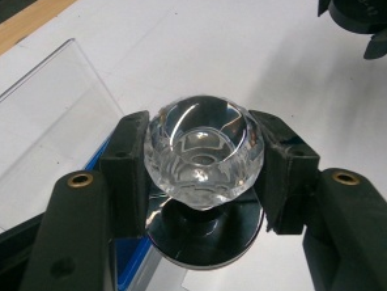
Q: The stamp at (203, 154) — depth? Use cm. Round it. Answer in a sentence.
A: Along the camera's viewing axis, the stamp at (203, 154) is 10 cm out.
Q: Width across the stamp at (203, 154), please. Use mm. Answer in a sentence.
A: The breadth of the stamp at (203, 154) is about 33 mm.
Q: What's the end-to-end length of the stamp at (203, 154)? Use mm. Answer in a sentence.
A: Measured along its longest side, the stamp at (203, 154) is about 64 mm.
